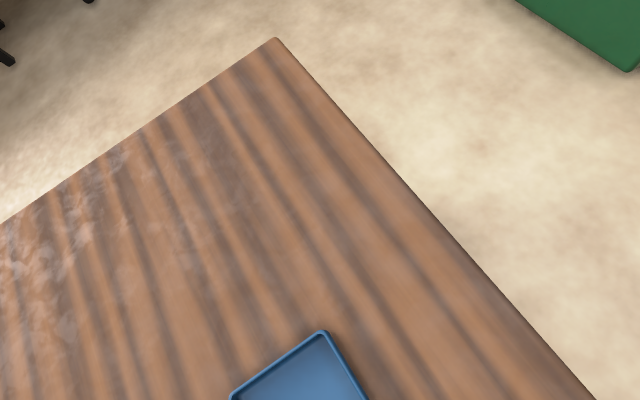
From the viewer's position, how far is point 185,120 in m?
0.54

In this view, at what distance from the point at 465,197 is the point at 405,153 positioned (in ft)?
0.95

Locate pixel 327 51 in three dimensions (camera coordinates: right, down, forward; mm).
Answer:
(37, -733, 1628)

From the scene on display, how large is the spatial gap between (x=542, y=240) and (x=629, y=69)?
75.7 centimetres

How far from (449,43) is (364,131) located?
1.876ft

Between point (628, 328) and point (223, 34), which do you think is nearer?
point (628, 328)

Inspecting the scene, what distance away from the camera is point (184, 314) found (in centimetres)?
42.6

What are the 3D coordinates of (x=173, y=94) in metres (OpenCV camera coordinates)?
(-0.779, -0.561, 1.752)

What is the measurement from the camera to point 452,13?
5.070 ft

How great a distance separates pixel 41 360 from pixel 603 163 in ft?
5.29

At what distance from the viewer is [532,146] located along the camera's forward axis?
1.25 metres

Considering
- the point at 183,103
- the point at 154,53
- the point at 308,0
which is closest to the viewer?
the point at 183,103

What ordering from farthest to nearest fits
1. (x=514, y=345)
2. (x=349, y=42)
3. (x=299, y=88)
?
(x=349, y=42), (x=299, y=88), (x=514, y=345)

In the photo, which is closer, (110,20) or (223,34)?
(223,34)

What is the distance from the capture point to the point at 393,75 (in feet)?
4.91

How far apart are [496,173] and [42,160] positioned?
2.25m

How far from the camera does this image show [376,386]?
0.35 metres

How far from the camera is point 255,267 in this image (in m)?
0.43

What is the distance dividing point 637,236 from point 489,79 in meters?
0.77

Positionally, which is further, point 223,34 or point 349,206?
point 223,34

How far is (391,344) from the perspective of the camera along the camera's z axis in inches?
14.31

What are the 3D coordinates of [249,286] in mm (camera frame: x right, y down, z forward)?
(-90, 110, 420)

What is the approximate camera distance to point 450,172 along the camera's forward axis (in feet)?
4.23
